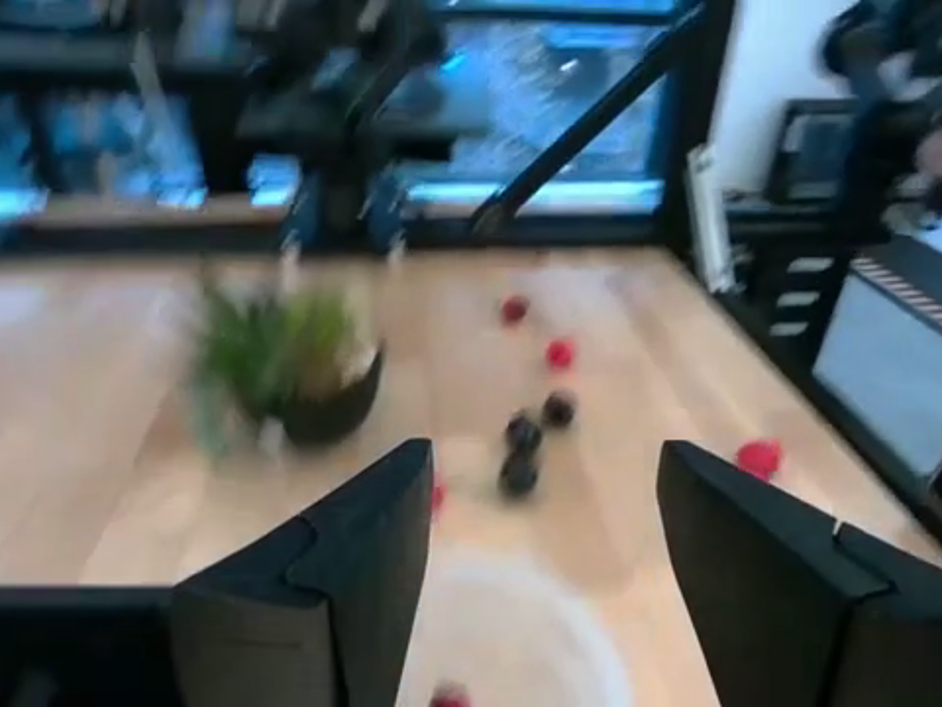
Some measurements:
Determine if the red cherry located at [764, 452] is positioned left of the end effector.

no

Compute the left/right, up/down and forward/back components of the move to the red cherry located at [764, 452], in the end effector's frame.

right by 16.1 cm, down by 13.7 cm, forward by 26.2 cm

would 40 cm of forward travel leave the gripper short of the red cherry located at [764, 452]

no

